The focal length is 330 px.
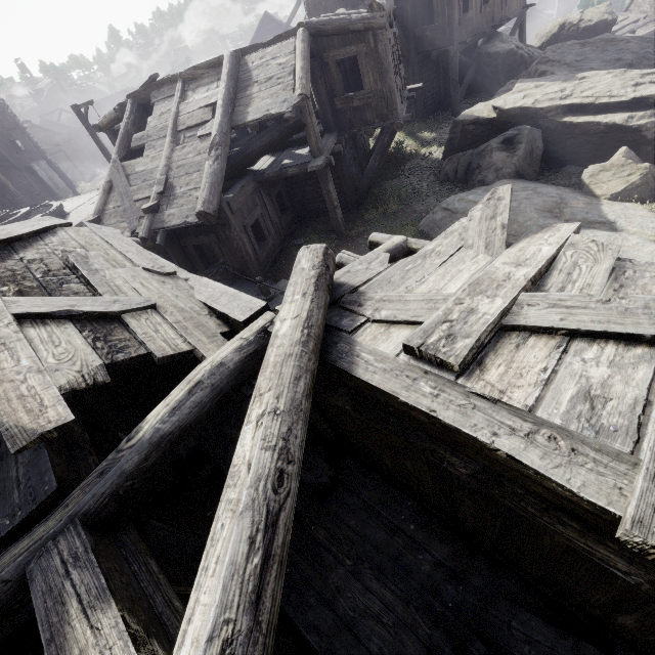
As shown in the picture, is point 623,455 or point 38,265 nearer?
point 623,455

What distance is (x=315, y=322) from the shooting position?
112 inches

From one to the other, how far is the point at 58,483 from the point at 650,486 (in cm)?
401

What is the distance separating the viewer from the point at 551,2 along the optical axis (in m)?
60.7

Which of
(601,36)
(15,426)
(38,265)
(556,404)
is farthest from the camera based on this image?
(601,36)

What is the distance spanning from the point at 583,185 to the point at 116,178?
14.6 metres

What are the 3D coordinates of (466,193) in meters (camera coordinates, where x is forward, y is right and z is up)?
(9.84, 4.17, 4.01)

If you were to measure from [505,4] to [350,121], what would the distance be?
16.5 metres

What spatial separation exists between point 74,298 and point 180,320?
3.65ft

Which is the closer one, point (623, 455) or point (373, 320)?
point (623, 455)

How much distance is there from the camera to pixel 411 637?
3.65m

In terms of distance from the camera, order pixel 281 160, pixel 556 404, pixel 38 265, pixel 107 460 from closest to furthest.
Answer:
pixel 556 404, pixel 107 460, pixel 38 265, pixel 281 160

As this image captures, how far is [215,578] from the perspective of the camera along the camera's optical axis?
156 cm

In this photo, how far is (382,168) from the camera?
1582 centimetres

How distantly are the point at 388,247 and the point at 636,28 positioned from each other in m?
38.0

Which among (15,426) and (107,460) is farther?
(107,460)

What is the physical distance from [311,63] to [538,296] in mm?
11108

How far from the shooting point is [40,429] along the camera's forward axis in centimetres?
227

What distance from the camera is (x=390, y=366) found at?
2.66 metres

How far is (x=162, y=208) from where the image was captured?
9.77 metres

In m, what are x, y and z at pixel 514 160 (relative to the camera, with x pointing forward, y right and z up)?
(10.52, 6.00, 5.37)

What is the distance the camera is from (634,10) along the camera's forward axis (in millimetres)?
27797

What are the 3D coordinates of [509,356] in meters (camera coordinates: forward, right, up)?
(2.49, 1.38, -0.22)
